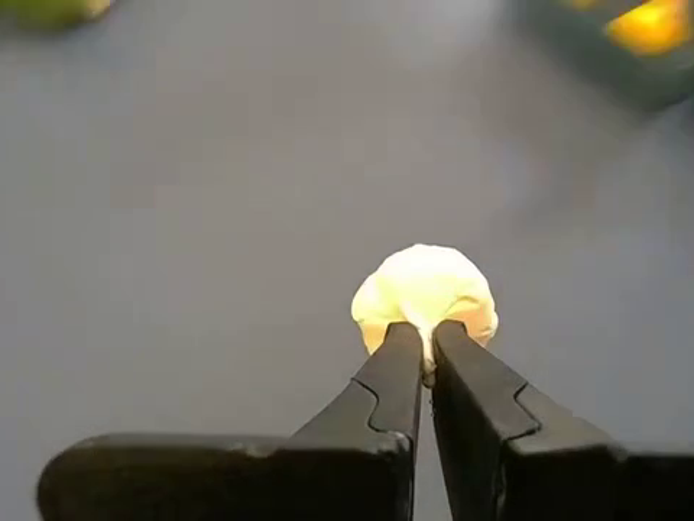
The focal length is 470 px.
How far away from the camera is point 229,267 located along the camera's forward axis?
284mm

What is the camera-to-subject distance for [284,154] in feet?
1.046

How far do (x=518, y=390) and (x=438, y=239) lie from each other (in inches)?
9.81

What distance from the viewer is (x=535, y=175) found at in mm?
350

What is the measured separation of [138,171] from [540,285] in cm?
27.3

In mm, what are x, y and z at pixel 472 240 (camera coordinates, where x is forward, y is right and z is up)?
(319, 86, 13)

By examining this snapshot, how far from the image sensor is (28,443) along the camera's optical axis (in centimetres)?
23.4

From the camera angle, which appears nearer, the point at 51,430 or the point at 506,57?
the point at 51,430

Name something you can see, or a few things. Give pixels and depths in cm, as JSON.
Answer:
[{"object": "pale garlic bulb", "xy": [425, 295], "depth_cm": 11.1}]

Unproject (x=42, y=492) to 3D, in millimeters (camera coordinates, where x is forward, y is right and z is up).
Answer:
(37, -24, -18)

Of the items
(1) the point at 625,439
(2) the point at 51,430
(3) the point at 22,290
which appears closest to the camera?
(2) the point at 51,430

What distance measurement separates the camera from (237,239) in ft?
0.954

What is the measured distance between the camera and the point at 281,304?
0.920 ft

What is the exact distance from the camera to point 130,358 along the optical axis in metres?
0.256

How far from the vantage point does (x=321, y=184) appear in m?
0.315

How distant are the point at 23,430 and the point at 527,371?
0.280m

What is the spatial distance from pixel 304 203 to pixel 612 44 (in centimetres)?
28.5

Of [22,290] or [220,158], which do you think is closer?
[22,290]
